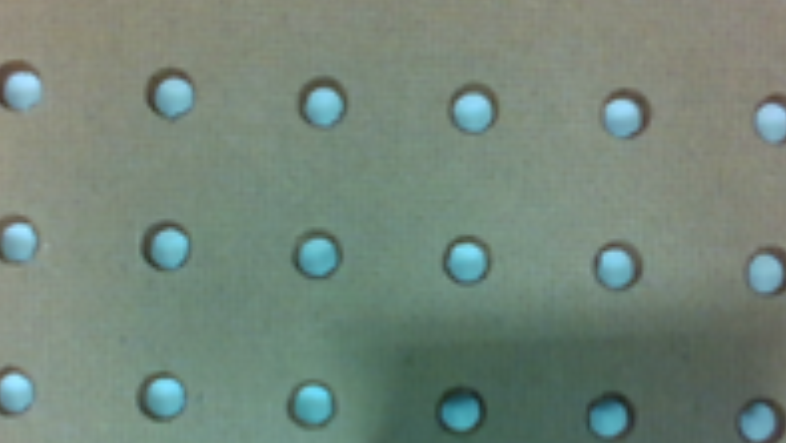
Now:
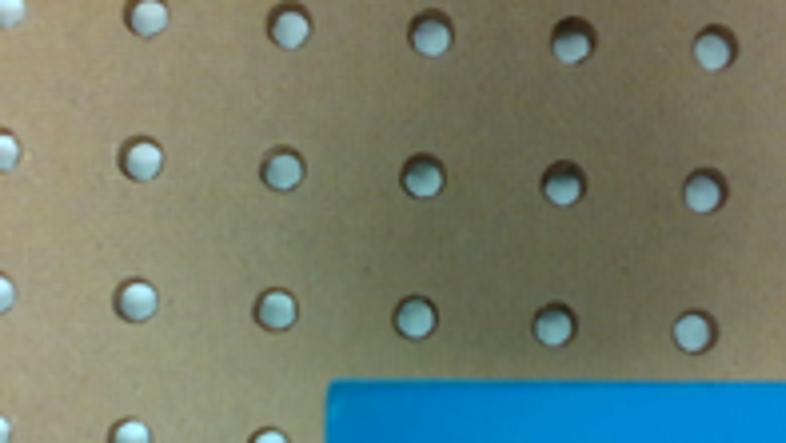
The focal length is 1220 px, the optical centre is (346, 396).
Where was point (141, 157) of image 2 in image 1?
[166, 245]
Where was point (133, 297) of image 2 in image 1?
[159, 393]
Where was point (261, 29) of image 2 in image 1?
[292, 108]
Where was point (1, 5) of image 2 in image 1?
[16, 85]
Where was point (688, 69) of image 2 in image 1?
[749, 142]
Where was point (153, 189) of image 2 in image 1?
[180, 278]
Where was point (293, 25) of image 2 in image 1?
[326, 102]
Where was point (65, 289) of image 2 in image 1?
[87, 386]
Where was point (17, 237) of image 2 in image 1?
[36, 332]
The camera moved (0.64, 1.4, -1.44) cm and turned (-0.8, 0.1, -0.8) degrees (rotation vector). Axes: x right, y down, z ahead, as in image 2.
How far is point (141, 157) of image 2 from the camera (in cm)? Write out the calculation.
Match in image 1: (166, 245)
Lens distortion: small
Without the rotation = (166, 245) rotated by (0.8, -0.1, 0.8) degrees = (166, 225)
Disparity in y = 225 - 157 = 68 px
Pixels from centre = 225 - 396 = -171 px
Depth = (focal length * move down - pixels from centre * move ahead) / disparity = (1220 * 1.4 - (-171) * (-1.44)) / 68 = (1708 - 246.24) / 68 = 1461.76 / 68 = 21.5 cm
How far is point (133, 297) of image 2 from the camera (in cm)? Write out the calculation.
Match in image 1: (159, 393)
Lens distortion: small
Without the rotation = (159, 393) rotated by (0.8, -0.1, 0.8) degrees = (157, 373)
Disparity in y = 373 - 297 = 76 px
Pixels from centre = 373 - 396 = -23 px
Depth = (focal length * move down - pixels from centre * move ahead) / disparity = (1220 * 1.4 - (-23) * (-1.44)) / 76 = (1708 - 33.12) / 76 = 1674.88 / 76 = 22.0 cm
